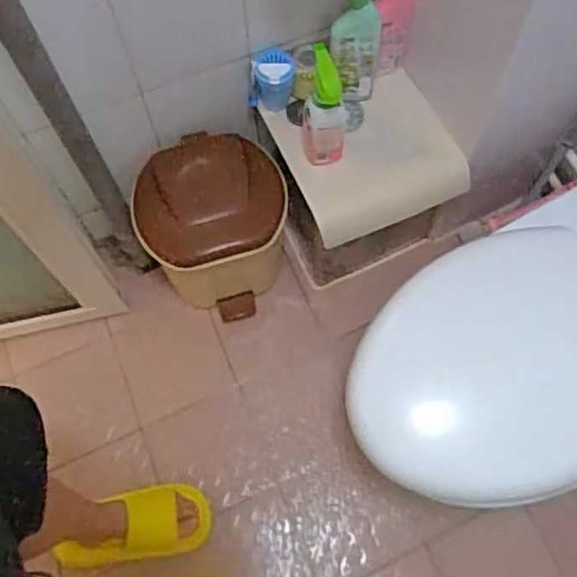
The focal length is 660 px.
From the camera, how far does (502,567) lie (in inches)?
49.54

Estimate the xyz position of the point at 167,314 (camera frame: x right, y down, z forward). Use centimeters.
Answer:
(-24.7, 4.2, 138.9)

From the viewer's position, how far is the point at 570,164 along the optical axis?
125.6 centimetres

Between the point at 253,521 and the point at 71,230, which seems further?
the point at 253,521

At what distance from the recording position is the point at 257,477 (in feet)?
4.379

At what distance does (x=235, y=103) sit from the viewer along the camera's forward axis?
1.172 meters

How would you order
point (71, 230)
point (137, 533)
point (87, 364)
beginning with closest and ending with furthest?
point (71, 230) < point (137, 533) < point (87, 364)

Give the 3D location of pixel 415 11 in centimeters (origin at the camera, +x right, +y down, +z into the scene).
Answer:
(22.4, -48.8, 107.8)

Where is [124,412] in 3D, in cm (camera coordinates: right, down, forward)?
(-31.9, 22.9, 137.0)

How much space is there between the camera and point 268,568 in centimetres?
127.1

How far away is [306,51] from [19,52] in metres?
0.516

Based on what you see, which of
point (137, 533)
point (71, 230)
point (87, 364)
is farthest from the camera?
point (87, 364)

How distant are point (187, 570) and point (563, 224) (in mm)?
885

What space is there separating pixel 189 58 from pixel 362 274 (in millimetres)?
583

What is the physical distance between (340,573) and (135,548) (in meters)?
0.358

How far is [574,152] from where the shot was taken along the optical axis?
1.233 m

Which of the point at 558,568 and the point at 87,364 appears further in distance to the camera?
the point at 87,364

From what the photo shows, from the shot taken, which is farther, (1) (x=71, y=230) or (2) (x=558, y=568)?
(2) (x=558, y=568)

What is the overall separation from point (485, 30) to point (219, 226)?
1.930ft

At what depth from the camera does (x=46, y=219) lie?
3.157ft

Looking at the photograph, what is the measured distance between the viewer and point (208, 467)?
134.9 cm

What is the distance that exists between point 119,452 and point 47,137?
630 millimetres

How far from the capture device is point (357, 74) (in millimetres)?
1144
